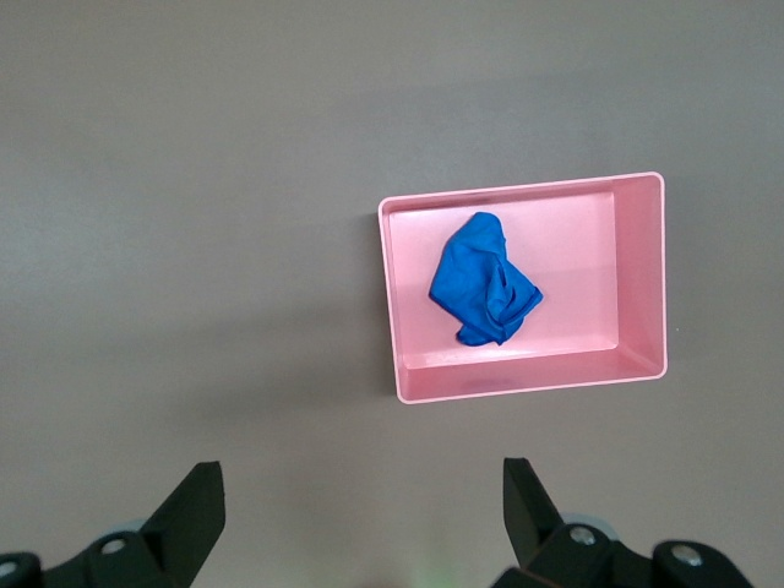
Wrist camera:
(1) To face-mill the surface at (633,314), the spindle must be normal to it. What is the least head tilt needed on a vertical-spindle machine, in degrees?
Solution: 84 degrees.
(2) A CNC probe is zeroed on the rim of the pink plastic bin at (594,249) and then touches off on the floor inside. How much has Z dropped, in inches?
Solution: 3.3 inches.
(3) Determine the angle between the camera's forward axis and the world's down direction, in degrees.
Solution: 8 degrees.
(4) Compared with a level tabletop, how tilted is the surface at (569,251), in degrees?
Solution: 0 degrees.
